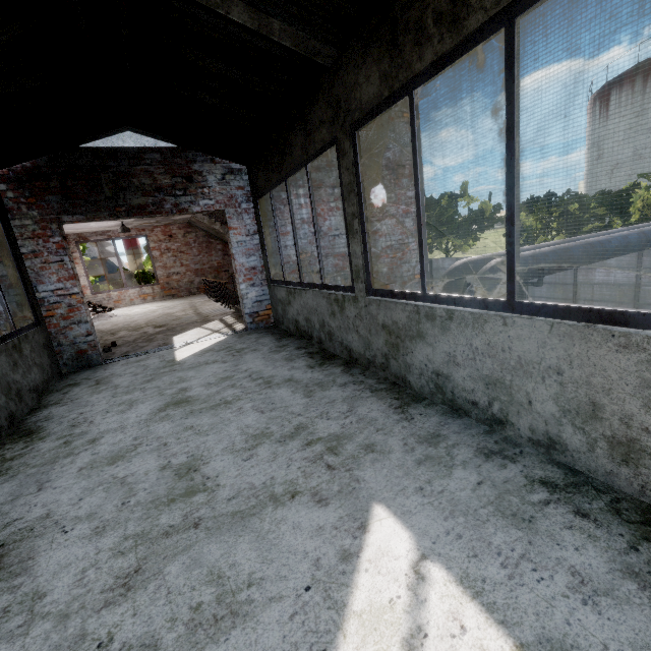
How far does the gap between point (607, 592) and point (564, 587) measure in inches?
5.4

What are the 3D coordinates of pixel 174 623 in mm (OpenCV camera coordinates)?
(-593, 1168, 1277)

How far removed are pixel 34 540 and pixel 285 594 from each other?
152 centimetres

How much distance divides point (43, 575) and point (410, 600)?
1724 millimetres

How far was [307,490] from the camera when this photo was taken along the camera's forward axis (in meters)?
1.88

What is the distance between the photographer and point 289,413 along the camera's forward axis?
2.81 meters

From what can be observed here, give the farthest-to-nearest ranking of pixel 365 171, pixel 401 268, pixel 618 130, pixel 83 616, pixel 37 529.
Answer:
1. pixel 618 130
2. pixel 401 268
3. pixel 365 171
4. pixel 37 529
5. pixel 83 616

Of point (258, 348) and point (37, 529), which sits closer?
point (37, 529)

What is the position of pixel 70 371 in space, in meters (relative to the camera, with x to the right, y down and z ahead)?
(-3.96, 0.72, 5.06)

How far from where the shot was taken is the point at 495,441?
207 centimetres

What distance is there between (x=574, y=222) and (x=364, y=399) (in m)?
28.2

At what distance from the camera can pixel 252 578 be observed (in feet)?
4.63

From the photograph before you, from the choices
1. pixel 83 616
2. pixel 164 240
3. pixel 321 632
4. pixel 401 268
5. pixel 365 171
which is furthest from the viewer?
pixel 164 240

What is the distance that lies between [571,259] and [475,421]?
6.43 metres

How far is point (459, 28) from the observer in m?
1.79

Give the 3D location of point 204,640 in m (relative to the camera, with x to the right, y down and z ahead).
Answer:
(-0.45, 1.16, 1.20)

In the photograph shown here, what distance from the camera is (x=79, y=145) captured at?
15.4 feet

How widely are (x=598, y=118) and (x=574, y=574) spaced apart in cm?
10184

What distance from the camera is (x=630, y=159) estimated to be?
63.7m

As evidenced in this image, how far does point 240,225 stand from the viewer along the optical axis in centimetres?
586

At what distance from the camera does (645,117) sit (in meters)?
60.2

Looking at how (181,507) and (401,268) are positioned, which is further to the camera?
(401,268)
